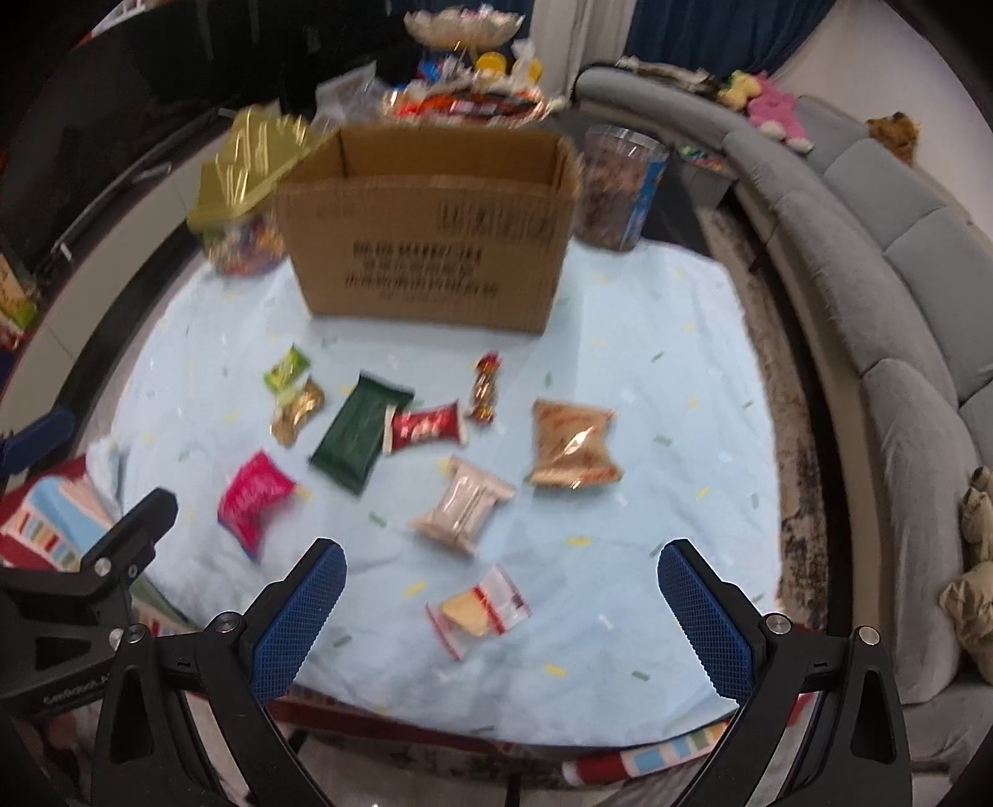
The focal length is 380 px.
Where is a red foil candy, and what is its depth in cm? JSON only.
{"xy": [404, 429], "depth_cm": 28.0}
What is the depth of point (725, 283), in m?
0.427
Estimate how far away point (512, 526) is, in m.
0.268
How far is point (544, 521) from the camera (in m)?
0.271
